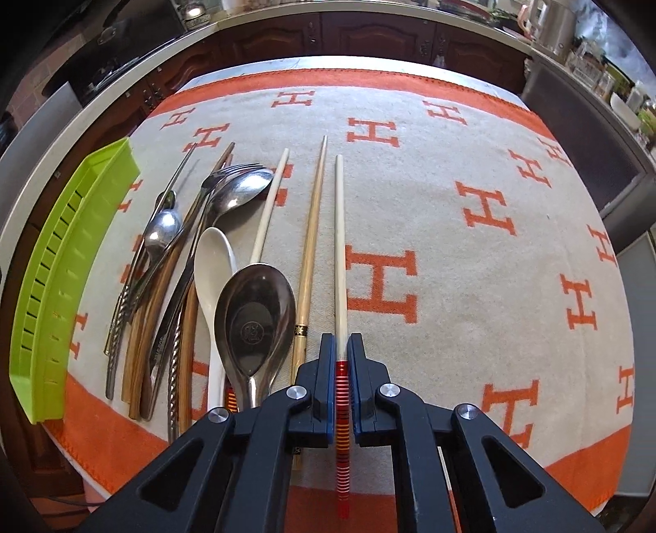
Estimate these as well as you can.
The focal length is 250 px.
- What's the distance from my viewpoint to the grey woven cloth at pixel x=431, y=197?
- 16.9 cm
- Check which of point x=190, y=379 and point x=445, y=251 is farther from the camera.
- Point x=445, y=251
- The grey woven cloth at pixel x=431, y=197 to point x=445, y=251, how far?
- 4.6 cm
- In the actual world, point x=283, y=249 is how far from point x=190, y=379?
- 9.9 cm
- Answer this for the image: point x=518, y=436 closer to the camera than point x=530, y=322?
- Yes
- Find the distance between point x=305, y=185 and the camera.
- 17.4 cm
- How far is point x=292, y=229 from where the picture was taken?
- 15.9 cm
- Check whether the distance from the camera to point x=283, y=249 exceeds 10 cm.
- Yes
